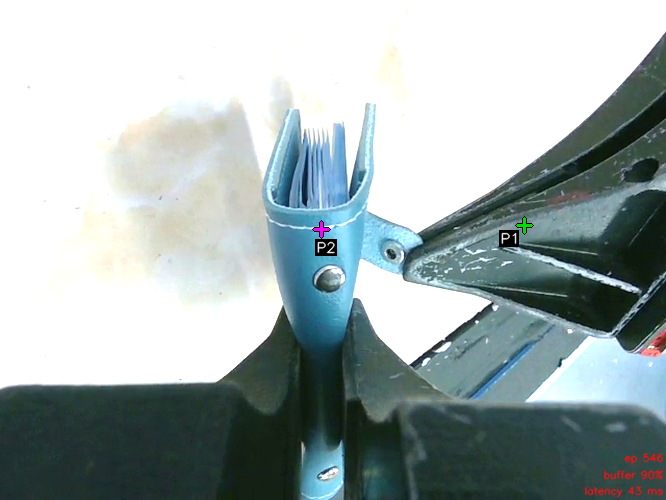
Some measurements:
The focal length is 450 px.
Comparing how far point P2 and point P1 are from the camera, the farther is point P1.
